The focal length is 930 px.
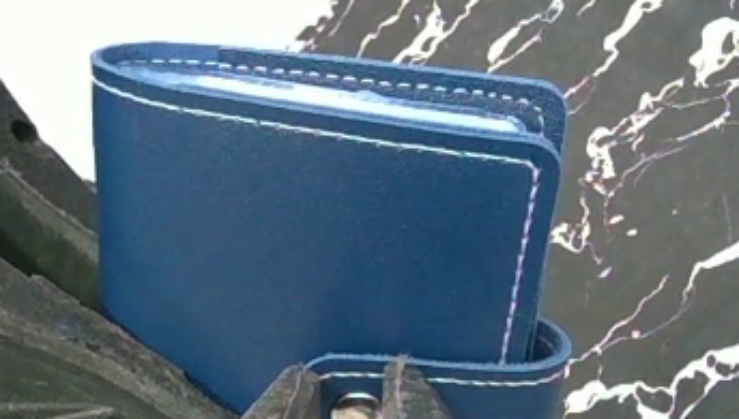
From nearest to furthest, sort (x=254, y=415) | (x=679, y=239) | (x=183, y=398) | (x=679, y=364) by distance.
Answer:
(x=254, y=415)
(x=183, y=398)
(x=679, y=364)
(x=679, y=239)

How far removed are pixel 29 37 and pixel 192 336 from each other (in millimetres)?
533

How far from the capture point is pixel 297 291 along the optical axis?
0.490 feet

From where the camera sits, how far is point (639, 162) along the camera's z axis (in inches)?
18.63

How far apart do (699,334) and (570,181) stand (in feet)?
0.366

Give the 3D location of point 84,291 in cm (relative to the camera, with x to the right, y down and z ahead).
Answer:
(-5.3, 1.5, 17.5)

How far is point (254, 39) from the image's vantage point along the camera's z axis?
69.7 centimetres

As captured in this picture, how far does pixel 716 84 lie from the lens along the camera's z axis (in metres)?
0.469

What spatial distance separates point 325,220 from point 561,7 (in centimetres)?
43.7

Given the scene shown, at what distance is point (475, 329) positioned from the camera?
14.5cm

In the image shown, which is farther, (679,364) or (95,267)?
(679,364)

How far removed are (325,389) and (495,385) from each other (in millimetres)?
28

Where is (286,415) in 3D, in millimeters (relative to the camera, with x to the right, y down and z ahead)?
(-10, 26, 115)

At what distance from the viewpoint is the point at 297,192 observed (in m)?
0.142

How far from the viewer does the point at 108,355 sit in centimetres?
15.6

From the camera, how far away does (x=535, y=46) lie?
1.788 ft

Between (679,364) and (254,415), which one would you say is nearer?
(254,415)

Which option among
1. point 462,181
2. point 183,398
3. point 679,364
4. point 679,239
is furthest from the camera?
point 679,239

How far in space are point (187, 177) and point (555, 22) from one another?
1.424ft

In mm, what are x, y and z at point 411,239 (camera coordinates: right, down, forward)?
(6, 5, 141)

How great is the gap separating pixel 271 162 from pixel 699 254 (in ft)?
1.116

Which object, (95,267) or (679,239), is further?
(679,239)

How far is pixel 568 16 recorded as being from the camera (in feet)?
1.777
